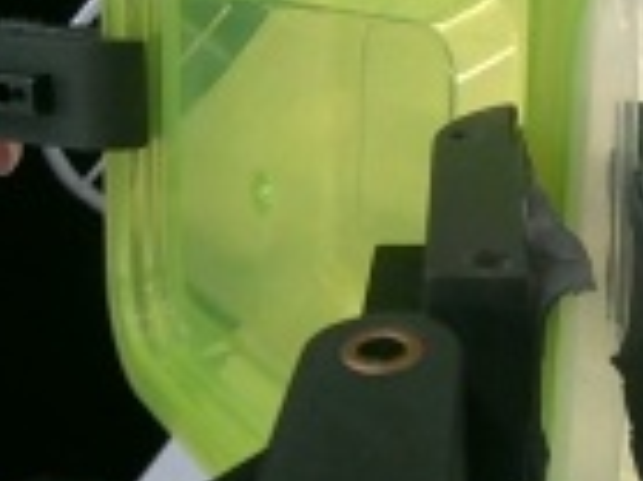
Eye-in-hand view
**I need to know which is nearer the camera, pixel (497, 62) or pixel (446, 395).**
pixel (446, 395)

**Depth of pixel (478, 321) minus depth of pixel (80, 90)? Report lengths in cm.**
-15.1 centimetres

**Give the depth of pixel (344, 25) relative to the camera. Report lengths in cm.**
18.5 centimetres

